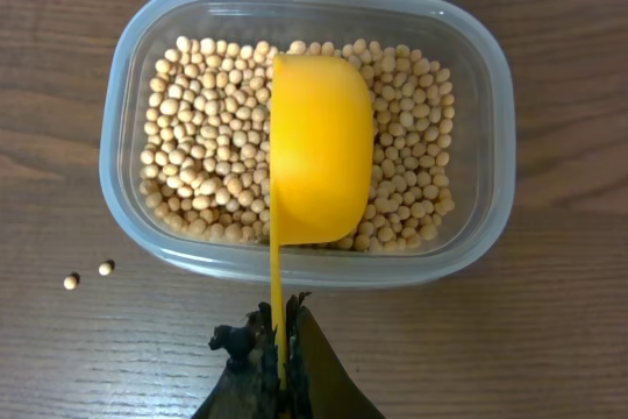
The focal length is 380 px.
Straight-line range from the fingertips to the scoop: 3.2 inches.
